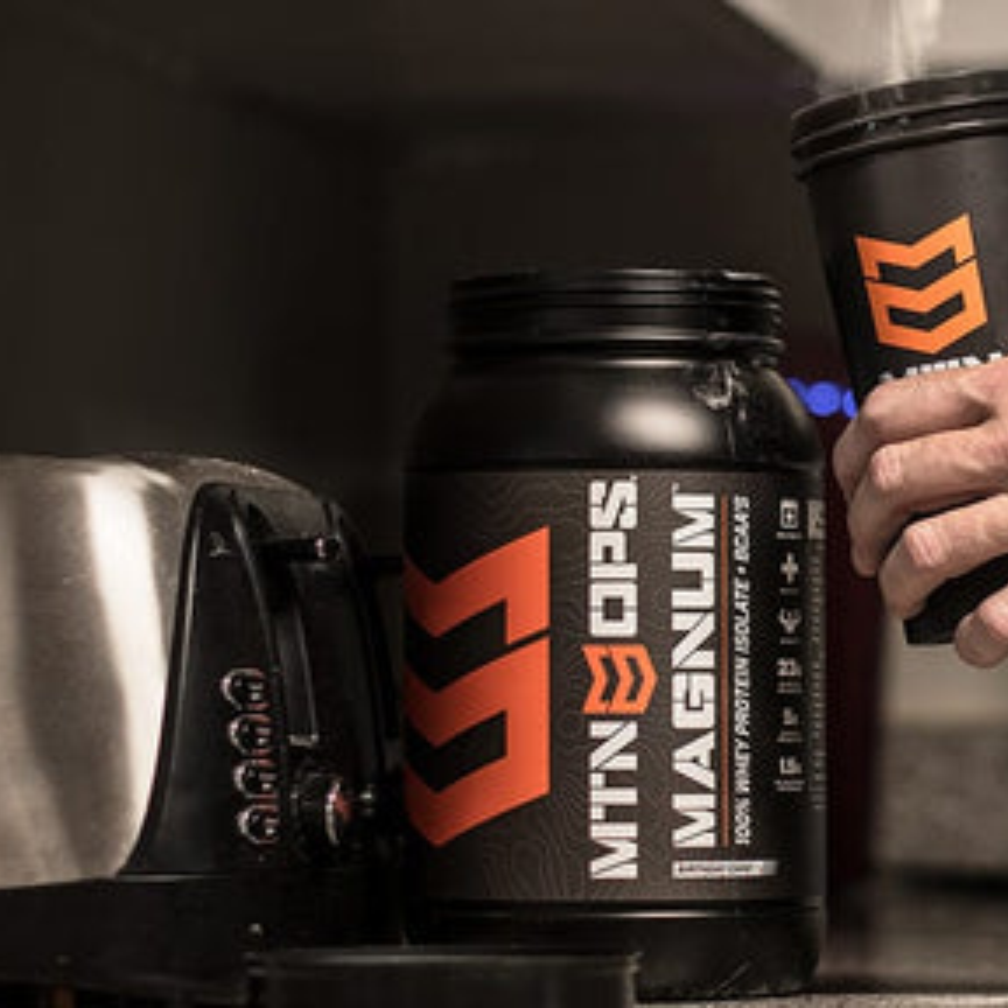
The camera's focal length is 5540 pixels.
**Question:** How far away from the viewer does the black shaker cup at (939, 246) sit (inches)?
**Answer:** 75.7

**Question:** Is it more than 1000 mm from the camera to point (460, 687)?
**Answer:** yes

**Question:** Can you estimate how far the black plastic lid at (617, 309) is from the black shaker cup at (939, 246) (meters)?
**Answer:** 0.185

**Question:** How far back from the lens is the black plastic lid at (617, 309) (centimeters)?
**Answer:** 206.5

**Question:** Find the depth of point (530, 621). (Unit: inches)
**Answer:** 80.4

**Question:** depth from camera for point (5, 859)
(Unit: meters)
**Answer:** 1.889

